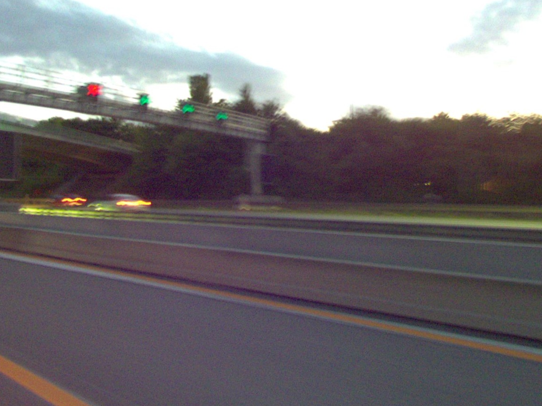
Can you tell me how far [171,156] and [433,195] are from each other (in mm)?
26311

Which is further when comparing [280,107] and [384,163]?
[280,107]

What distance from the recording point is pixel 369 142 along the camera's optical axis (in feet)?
131

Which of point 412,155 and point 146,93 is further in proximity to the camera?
point 412,155

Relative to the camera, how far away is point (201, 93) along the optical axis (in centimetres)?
5529

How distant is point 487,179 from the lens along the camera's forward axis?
30393 millimetres

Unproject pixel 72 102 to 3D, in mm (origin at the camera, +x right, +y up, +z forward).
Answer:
(-11321, 5582, 26159)

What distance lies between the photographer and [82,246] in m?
9.25

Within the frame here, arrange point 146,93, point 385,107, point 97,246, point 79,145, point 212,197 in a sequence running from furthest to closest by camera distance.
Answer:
point 79,145, point 212,197, point 385,107, point 146,93, point 97,246

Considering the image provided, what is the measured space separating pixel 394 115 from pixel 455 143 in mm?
4896

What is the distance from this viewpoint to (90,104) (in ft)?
88.3

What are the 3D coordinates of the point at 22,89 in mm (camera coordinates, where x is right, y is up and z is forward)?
(-12947, 5752, 23783)

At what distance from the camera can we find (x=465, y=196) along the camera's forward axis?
30247mm

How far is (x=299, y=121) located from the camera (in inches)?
1815

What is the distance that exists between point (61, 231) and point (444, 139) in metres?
28.5

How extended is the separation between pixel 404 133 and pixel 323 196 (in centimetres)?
788

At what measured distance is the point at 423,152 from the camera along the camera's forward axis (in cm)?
3521

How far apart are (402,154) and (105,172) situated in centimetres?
4737

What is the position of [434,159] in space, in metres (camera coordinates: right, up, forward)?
(11.72, 3.04, 34.06)

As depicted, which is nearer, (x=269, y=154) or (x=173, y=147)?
(x=269, y=154)

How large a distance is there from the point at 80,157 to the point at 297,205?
3245cm

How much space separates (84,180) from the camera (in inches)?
2772

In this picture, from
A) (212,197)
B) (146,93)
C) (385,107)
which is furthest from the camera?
(212,197)
